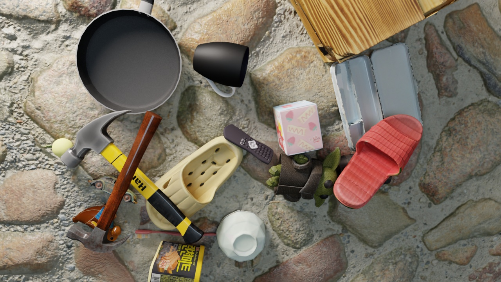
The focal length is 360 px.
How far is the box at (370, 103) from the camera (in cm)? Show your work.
Edges: (333, 64), (354, 150)
Real size ≈ 19.8 cm
Size in pixels = √((354 − 333)² + (150 − 64)²) = 89 px
Distance from the camera = focal length × real size / size in pixels = 360 × 19.8 / 89 = 80.1 cm
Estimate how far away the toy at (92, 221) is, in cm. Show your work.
Edges: (79, 212), (120, 234)
Real size ≈ 10.2 cm
Size in pixels = √((120 − 79)² + (234 − 212)²) = 47 px
Distance from the camera = focal length × real size / size in pixels = 360 × 10.2 / 47 = 78.1 cm
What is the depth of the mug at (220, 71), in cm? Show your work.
Edges: (192, 65), (247, 65)
Real size ≈ 11.2 cm
Size in pixels = 247 − 192 = 55 px
Distance from the camera = focal length × real size / size in pixels = 360 × 11.2 / 55 = 73.3 cm
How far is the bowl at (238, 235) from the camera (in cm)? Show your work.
Edges: (241, 210), (241, 261)
Real size ≈ 11.7 cm
Size in pixels = 261 − 210 = 51 px
Distance from the camera = focal length × real size / size in pixels = 360 × 11.7 / 51 = 82.6 cm
